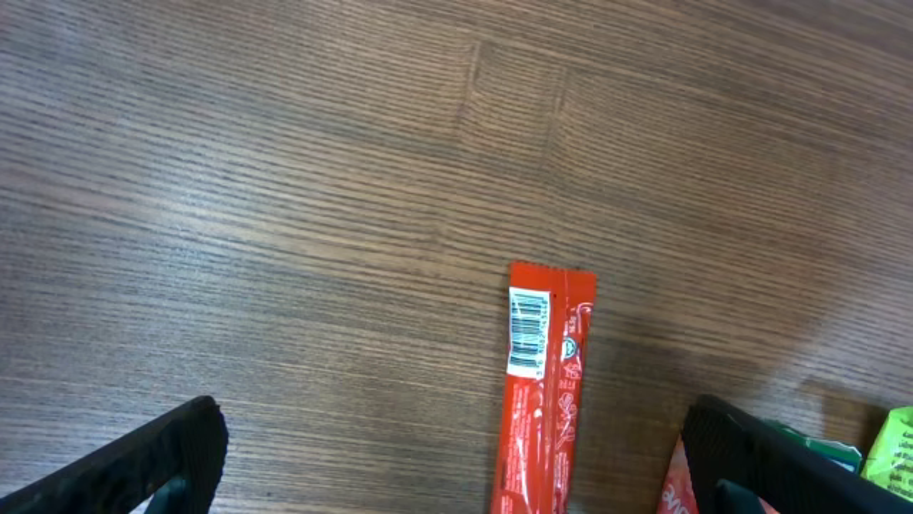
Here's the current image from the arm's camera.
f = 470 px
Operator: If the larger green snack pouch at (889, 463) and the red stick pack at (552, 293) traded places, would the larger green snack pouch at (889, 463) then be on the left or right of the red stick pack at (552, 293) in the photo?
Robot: Left.
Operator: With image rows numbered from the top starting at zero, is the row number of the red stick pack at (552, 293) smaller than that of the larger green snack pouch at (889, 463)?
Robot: Yes.
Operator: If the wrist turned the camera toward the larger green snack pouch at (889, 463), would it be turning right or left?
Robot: Right.
